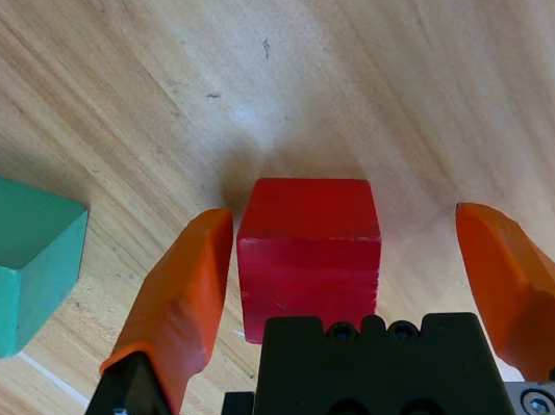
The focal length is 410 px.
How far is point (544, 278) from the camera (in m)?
0.096
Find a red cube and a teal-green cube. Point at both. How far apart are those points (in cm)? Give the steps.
Red cube: pixel (307, 247), depth ≈ 10.9 cm
Teal-green cube: pixel (28, 258), depth ≈ 12.3 cm
Offset across the image ≈ 8.5 cm
Depth offset = 12.3 - 10.9 = 1.4 cm
Total distance = √(offset across the image² + depth offset²) = √(8.5² + 1.4²) = 8.6 cm
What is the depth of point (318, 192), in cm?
13.5
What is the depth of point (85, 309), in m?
0.176
